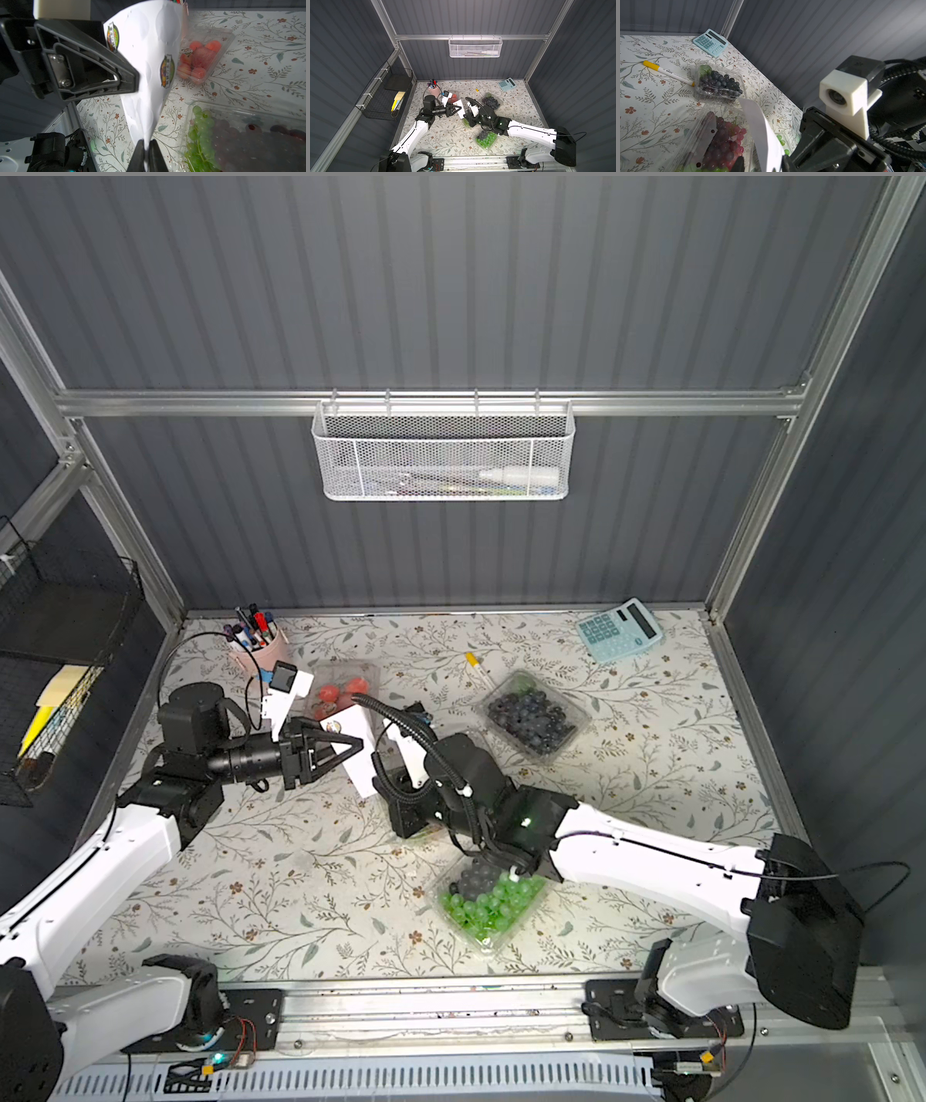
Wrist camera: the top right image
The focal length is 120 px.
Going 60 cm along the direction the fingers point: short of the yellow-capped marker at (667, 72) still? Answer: No.
